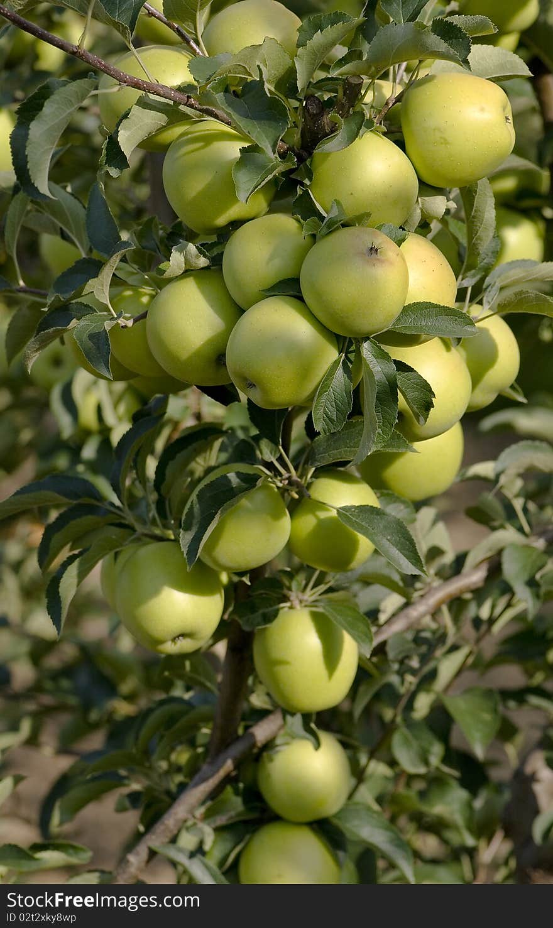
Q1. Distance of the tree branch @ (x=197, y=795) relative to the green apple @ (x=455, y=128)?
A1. Approximately 54.2 centimeters

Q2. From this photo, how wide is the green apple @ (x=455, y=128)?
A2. Approximately 6.9 centimeters

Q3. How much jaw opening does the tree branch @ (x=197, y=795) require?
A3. Approximately 1.6 centimeters

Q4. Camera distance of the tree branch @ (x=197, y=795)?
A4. Approximately 103.6 centimeters

